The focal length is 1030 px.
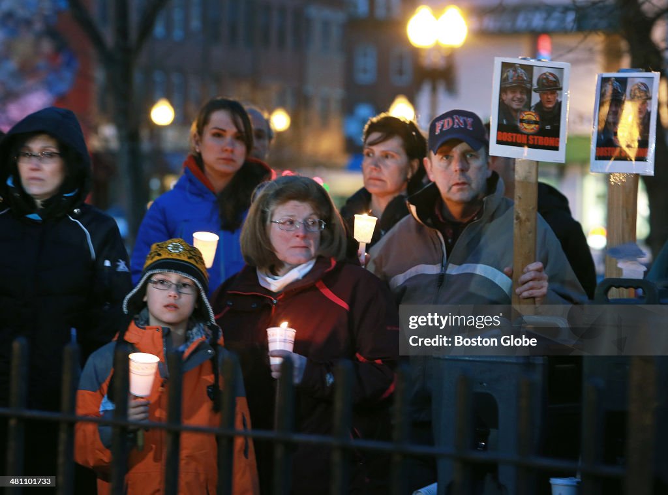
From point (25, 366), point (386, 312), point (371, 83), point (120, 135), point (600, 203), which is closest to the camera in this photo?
point (25, 366)

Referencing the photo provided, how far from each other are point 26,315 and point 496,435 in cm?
208

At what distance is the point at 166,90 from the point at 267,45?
25.0 ft

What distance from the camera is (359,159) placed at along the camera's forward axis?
50844 mm

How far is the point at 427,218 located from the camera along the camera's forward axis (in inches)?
193

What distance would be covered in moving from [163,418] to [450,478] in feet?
3.83

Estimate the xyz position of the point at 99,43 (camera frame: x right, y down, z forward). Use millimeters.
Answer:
(-2939, -2559, 12969)

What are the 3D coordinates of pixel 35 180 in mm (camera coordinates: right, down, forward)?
(-1343, -302, 4656)

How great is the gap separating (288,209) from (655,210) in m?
7.06

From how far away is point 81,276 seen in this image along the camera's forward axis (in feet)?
15.1

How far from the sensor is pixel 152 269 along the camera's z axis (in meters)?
4.34

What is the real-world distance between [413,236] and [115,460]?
2.25m

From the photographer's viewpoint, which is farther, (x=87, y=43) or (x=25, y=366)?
(x=87, y=43)

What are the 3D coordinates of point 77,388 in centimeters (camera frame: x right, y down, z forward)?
(-109, 60, 438)

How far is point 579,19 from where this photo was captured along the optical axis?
25.6 feet

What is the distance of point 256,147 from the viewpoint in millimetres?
7234

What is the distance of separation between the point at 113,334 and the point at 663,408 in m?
2.46

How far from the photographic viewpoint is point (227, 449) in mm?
2908

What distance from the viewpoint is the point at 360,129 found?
5825 cm

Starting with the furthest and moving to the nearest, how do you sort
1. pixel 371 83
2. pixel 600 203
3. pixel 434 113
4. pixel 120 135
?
pixel 371 83, pixel 600 203, pixel 434 113, pixel 120 135

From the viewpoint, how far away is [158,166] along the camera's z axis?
1674 inches

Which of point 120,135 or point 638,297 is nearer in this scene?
point 638,297

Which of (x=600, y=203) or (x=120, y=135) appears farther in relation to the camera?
(x=600, y=203)
